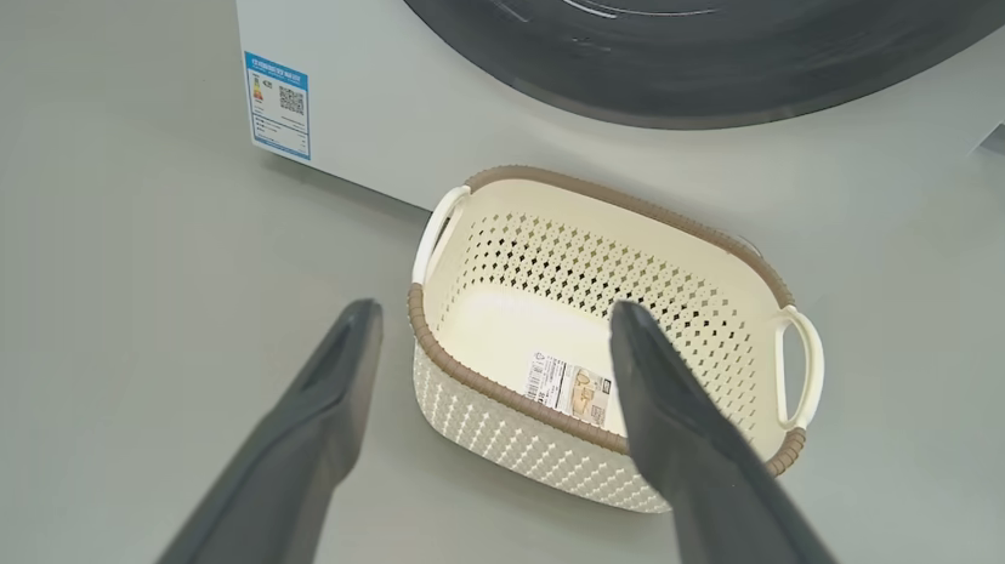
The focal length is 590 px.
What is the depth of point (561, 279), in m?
0.56
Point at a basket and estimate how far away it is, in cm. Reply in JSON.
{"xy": [545, 246], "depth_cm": 53.9}
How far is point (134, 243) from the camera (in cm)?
52.6
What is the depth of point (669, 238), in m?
0.50
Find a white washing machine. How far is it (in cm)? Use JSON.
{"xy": [722, 10], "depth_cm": 36.2}
